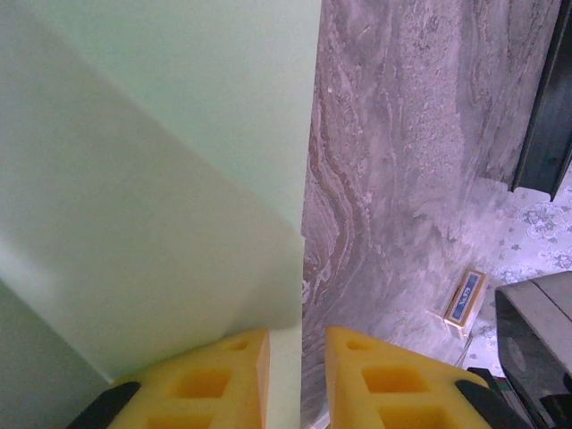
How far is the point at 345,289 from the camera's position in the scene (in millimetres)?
140

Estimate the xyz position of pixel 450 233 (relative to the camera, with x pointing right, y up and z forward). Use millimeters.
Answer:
(113, -13, 247)

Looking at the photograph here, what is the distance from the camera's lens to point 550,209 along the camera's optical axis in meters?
0.569

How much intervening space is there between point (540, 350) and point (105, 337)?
0.105 m

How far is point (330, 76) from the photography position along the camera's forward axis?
90 mm

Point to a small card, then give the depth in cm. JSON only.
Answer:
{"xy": [465, 299], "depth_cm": 34.3}

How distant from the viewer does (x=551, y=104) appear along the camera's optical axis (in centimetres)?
34.0

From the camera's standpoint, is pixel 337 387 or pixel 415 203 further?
pixel 415 203

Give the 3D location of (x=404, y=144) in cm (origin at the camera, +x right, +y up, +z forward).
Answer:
(4.5, 2.8, 13.8)

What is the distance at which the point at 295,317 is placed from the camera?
0.106 meters

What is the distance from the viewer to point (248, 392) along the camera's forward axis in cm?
6.1

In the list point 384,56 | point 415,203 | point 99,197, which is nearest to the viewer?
point 99,197

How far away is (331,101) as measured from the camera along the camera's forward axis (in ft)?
0.306

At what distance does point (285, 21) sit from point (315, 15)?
0.033 feet

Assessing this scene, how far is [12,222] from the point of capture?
0.048m

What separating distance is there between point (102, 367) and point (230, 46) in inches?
2.53

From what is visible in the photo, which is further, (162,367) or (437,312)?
(437,312)

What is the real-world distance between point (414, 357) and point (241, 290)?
0.041 metres
